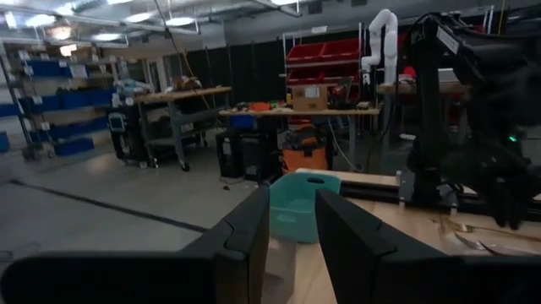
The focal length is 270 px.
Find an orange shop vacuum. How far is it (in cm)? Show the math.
Position in the image: (305, 143)
Endpoints: (282, 149), (325, 148)
Apparent size = sqrt((325 - 282)^2 + (149 - 148)^2) = 43 px
True size: about 44.0 cm
Distance from the camera = focal length * true size / apparent size = 270 * 44.0 / 43 = 276.3 cm
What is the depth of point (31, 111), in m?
4.583
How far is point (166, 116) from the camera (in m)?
3.907
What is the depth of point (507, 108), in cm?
35.9
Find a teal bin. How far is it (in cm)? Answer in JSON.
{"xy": [293, 226], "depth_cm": 53.9}
